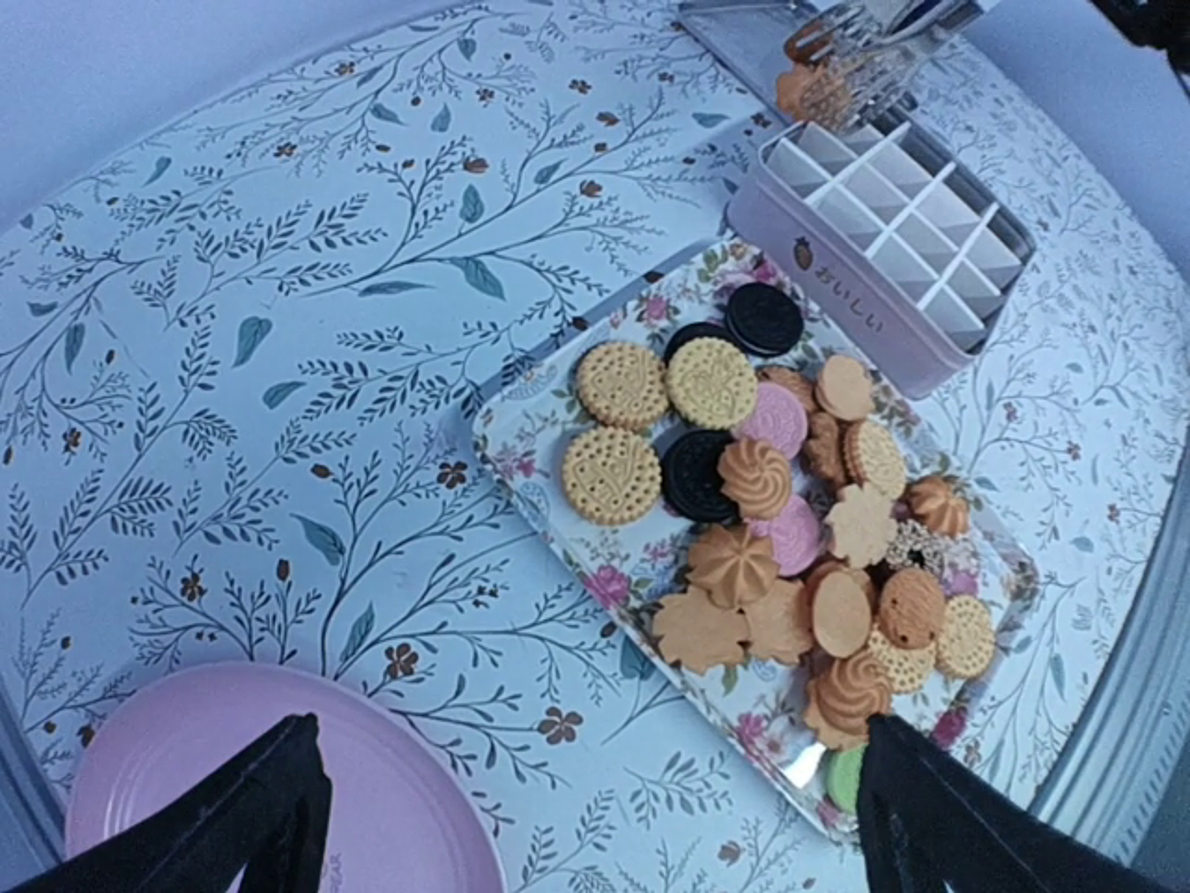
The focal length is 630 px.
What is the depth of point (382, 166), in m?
0.355
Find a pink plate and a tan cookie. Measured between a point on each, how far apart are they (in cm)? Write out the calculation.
Pink plate: at (402, 819), depth ~ 22.8 cm
Tan cookie: at (608, 466), depth ~ 29.5 cm
Gap across the image ~ 17.3 cm
Depth gap = 29.5 - 22.8 = 6.7 cm
Straight-line distance = sqrt(gap across the image**2 + depth gap**2) = sqrt(17.3**2 + 6.7**2) = 18.6 cm
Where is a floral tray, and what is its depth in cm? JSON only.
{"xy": [625, 566], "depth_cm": 29.1}
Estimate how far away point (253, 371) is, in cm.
29.4
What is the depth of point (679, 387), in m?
0.307
